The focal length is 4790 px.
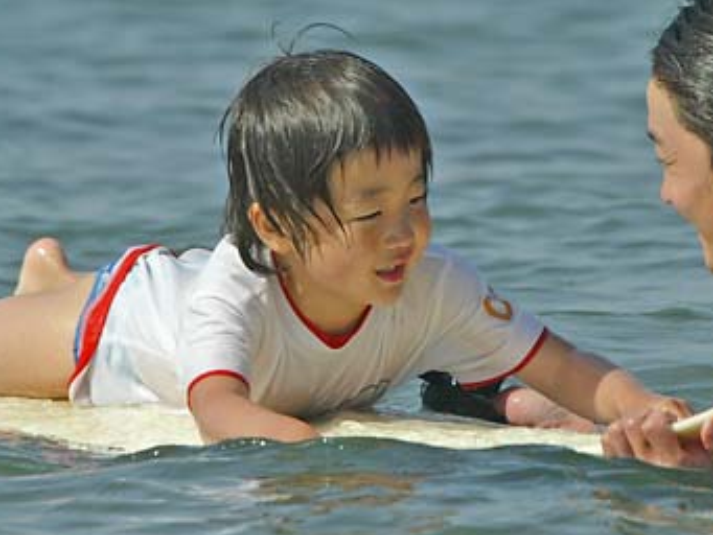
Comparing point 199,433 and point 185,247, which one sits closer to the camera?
point 199,433

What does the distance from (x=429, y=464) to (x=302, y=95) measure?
0.88 m

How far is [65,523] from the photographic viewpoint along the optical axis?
9.96 metres

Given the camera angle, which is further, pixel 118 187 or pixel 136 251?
pixel 118 187

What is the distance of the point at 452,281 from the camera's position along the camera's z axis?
11375 mm

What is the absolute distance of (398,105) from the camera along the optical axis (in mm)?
10700

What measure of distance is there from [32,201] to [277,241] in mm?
7396

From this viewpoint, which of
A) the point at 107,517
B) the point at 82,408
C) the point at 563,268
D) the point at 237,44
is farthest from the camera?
the point at 237,44

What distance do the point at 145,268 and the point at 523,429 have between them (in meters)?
1.21

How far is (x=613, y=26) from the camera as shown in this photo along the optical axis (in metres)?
25.3

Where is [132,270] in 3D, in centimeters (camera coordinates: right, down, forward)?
(-56, 1, 1199)

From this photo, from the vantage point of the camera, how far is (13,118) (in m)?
21.2

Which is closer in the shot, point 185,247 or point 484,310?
point 484,310

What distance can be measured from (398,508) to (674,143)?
980mm

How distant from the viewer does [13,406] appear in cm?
1196

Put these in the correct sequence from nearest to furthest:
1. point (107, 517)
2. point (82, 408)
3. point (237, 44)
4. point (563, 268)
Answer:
point (107, 517) → point (82, 408) → point (563, 268) → point (237, 44)

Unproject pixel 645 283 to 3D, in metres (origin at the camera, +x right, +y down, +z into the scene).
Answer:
(0.97, 0.05, 16.01)

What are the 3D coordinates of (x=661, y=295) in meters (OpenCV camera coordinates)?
(1.00, 0.09, 15.61)

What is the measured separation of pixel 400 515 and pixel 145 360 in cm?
178

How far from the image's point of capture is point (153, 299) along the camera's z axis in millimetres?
11637

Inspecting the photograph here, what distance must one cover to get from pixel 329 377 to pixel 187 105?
35.3ft

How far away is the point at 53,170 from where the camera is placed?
19.4 m

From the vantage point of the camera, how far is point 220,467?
10538 mm
